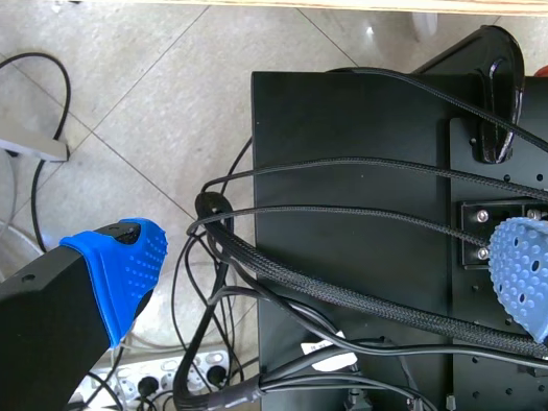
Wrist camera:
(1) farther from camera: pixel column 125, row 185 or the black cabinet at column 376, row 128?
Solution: Pixel column 125, row 185.
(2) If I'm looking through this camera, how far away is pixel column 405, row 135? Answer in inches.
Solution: 12.9 inches.
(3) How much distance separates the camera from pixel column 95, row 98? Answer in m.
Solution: 0.784 metres.
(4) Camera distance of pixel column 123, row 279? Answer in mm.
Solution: 93 millimetres.
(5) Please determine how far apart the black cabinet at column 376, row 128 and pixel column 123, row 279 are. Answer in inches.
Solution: 10.7 inches.
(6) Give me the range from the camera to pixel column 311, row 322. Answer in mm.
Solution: 285 millimetres.
